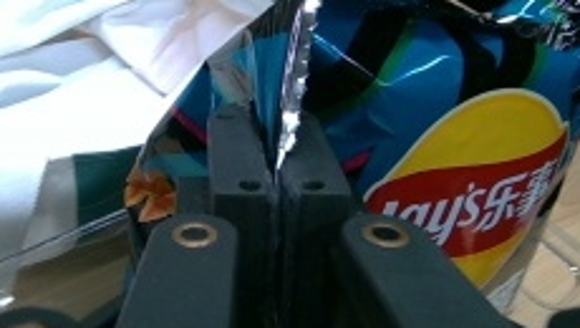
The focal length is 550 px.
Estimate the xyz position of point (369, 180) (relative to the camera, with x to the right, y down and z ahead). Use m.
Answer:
(0.017, 0.003, 0.129)

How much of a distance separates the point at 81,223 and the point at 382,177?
0.138m

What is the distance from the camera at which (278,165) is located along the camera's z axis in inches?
3.65

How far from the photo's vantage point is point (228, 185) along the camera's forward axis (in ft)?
0.275

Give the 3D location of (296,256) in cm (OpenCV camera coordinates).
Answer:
(0.1, 1.4, 8.6)

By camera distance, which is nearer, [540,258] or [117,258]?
[117,258]

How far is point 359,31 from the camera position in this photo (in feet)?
0.363

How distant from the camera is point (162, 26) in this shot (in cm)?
39.5

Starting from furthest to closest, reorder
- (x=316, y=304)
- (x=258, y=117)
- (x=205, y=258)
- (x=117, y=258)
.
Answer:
1. (x=117, y=258)
2. (x=258, y=117)
3. (x=316, y=304)
4. (x=205, y=258)

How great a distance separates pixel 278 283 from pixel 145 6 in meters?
0.338

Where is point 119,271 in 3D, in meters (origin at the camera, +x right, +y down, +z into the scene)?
(-0.090, 0.057, 0.285)

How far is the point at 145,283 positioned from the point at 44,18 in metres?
0.338

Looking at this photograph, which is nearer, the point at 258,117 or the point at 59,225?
the point at 258,117

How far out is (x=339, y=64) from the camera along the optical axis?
0.111 m

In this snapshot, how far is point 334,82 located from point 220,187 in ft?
0.137

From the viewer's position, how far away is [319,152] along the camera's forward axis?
95 mm

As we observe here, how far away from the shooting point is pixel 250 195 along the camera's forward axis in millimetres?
82

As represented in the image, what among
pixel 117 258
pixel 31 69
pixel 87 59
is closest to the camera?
pixel 117 258

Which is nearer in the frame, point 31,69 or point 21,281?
point 21,281

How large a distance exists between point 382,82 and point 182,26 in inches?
12.33

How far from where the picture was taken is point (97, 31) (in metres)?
0.371

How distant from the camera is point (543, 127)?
0.465 feet
